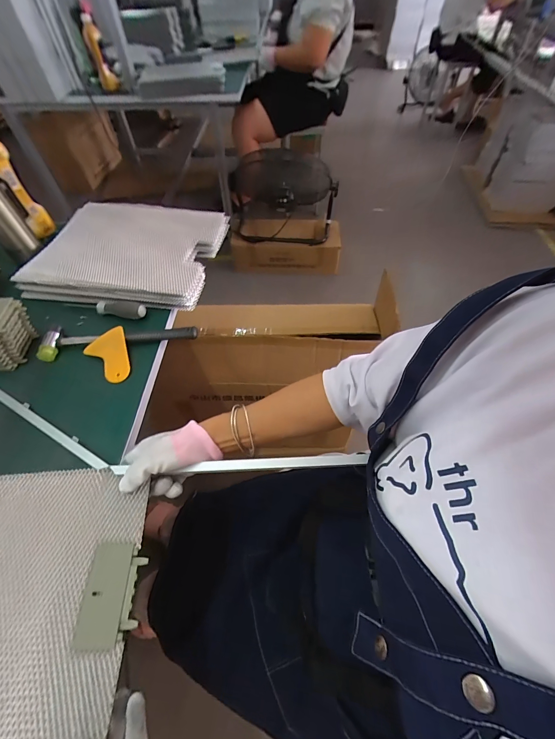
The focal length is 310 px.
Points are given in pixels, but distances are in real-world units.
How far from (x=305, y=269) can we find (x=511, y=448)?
5.429 feet

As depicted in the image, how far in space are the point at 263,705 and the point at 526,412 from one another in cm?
45.6

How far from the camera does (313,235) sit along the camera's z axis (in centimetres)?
183.9

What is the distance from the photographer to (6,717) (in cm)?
26.7

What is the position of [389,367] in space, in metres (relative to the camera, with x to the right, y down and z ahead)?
(0.115, -0.002, 0.317)

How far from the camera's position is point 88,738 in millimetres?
254

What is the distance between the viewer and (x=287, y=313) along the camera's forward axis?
78.1 cm

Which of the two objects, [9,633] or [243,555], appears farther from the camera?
[243,555]

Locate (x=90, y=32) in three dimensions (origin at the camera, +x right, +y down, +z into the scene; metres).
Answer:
(-0.707, -1.275, 1.173)

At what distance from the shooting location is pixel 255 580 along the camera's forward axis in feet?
1.440

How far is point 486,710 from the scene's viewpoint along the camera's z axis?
0.161 metres

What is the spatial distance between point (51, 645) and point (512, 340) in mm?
471

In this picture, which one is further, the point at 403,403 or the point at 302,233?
the point at 302,233

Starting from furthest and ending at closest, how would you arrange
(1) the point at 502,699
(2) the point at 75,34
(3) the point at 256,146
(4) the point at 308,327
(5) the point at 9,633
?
(3) the point at 256,146 → (2) the point at 75,34 → (4) the point at 308,327 → (5) the point at 9,633 → (1) the point at 502,699

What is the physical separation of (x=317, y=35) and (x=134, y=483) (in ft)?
6.289

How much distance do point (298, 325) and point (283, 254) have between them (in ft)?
3.377

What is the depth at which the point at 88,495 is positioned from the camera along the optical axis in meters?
0.367

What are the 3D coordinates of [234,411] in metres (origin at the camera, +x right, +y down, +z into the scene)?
(-0.055, 0.054, 0.396)

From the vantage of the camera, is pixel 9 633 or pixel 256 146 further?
pixel 256 146

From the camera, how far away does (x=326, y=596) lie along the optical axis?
0.378 metres

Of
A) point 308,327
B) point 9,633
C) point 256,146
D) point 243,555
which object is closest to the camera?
point 9,633

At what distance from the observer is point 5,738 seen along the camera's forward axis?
0.847 ft

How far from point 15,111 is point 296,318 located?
1.632 m
